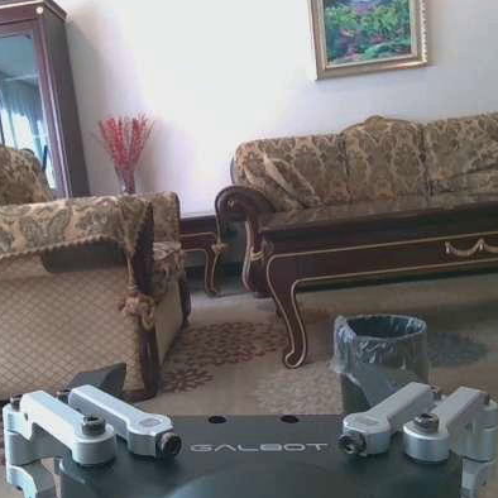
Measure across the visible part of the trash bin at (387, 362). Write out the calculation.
Real size ≈ 23.1 cm
Opposite edges: (331, 365), (428, 360)
Size in the image = √((428 − 331)² + (365 − 360)²) = 97 px
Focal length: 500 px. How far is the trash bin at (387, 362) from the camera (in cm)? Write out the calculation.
Depth = focal length × real size ÷ size in the image = 500 × 23.1 ÷ 97 = 119.1 cm
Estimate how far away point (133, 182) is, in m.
3.678
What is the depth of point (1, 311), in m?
1.597
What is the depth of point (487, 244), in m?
1.666
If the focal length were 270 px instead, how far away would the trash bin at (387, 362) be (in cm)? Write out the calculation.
Depth = focal length × real size ÷ size in the image = 270 × 23.1 ÷ 97 = 64.3 cm
